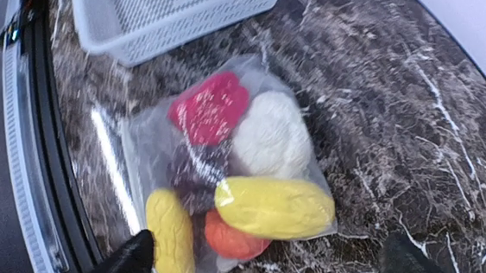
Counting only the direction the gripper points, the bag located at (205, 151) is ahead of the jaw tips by 21.2 cm.
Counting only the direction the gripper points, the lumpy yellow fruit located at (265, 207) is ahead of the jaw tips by 13.4 cm.
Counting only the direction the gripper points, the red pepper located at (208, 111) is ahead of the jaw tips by 23.2 cm.
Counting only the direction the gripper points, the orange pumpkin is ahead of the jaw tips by 13.0 cm.
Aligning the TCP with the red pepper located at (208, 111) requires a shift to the left.
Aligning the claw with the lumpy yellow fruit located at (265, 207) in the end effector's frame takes 0.4 cm to the left and 11.7 cm down.
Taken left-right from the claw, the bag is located 7.3 cm to the left.
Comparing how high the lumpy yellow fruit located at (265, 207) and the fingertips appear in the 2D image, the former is higher.
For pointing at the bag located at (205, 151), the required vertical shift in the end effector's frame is down.
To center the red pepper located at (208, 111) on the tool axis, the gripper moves 6.9 cm to the left and 6.6 cm down.
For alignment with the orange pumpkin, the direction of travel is left.
